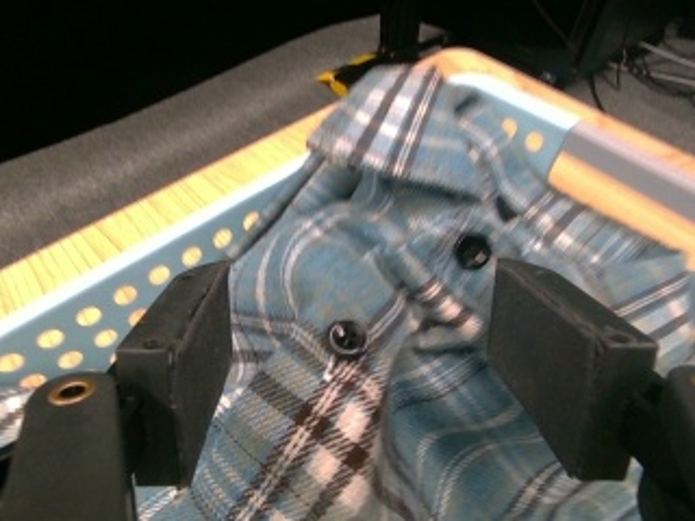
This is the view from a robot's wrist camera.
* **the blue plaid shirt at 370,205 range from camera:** 0.163 m.
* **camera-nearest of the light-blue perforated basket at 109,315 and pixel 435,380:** Pixel 435,380.
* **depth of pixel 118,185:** 1.219 m.
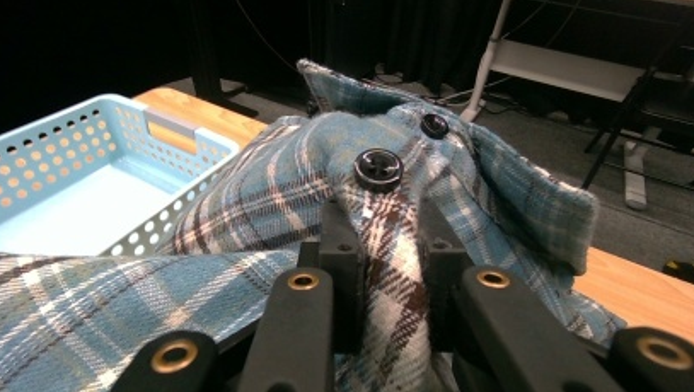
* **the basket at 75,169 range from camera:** 0.428 m.
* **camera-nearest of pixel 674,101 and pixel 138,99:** Pixel 138,99.
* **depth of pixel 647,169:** 1.668 m.
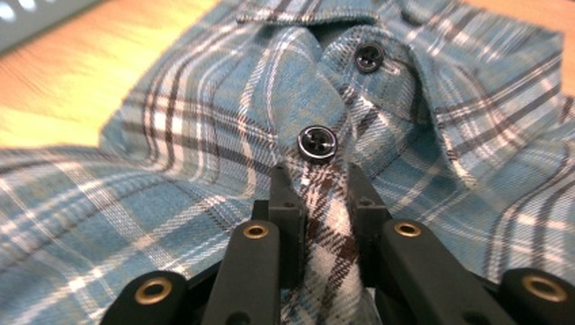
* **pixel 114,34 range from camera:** 0.226 m.
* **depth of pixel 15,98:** 0.186 m.
